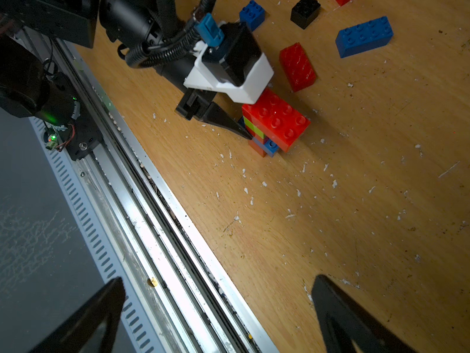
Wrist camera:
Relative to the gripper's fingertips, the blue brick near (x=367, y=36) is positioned 8.6 inches right, 5.0 inches up and 10.9 inches forward.
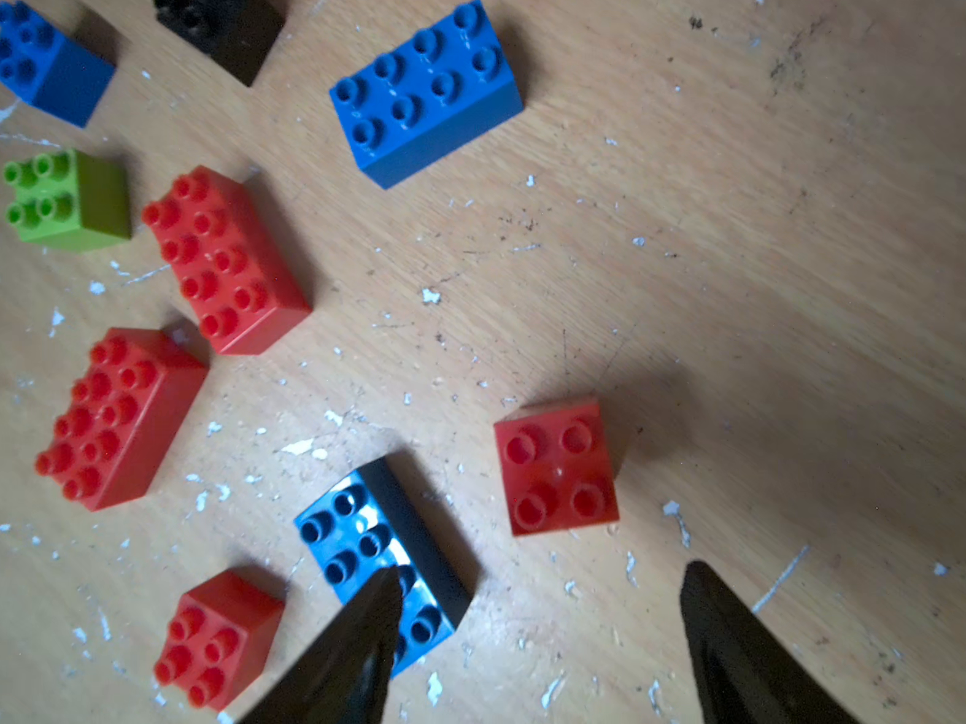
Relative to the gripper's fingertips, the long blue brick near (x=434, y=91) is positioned 1.3 inches left, 3.9 inches up and 3.9 inches forward.
